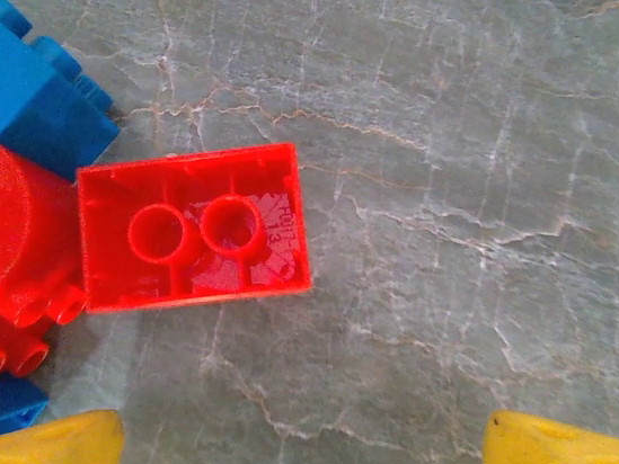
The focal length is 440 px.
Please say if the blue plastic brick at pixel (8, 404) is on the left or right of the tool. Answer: Left.
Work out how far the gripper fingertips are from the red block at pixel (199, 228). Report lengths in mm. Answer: 51 mm.
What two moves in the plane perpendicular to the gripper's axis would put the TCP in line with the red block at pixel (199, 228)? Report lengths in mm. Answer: Left by 24 mm, up by 36 mm.
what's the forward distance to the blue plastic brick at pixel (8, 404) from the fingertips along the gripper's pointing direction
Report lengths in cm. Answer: 0.7 cm.
